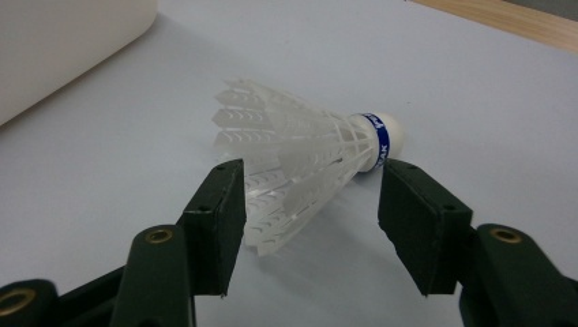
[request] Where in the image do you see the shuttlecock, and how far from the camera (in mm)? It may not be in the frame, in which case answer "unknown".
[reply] (300,146), 90 millimeters
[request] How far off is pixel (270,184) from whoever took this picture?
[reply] The depth is 123 millimeters.
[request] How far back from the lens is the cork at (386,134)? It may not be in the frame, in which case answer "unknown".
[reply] 124 millimeters or so.
